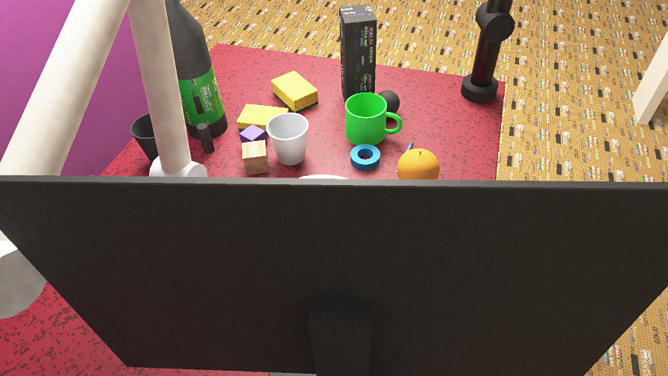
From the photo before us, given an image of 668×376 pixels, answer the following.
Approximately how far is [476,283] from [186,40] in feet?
2.261

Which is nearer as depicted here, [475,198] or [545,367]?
[475,198]

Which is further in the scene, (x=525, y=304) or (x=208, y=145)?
(x=208, y=145)

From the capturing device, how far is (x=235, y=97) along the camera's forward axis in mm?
1112

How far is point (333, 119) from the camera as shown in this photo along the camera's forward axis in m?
1.041

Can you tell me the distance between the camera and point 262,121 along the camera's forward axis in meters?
1.004

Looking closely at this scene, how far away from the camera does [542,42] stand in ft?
8.150

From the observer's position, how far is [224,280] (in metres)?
0.408

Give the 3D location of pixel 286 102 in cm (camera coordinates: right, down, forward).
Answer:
(-10.9, -19.6, 106.7)

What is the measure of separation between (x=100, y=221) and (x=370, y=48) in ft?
2.377

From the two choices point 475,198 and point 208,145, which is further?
point 208,145

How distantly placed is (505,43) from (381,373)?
234.6cm

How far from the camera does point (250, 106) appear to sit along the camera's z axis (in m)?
1.042

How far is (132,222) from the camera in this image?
0.353m

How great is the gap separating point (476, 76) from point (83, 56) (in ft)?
2.641

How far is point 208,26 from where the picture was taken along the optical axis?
273.9 cm

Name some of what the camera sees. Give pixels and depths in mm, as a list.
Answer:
- cup (288, 130): 957 mm
- cube (255, 157): 902 mm
- mug (367, 126): 937 mm

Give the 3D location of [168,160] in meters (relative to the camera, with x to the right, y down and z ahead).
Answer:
(-0.263, -0.045, 0.739)
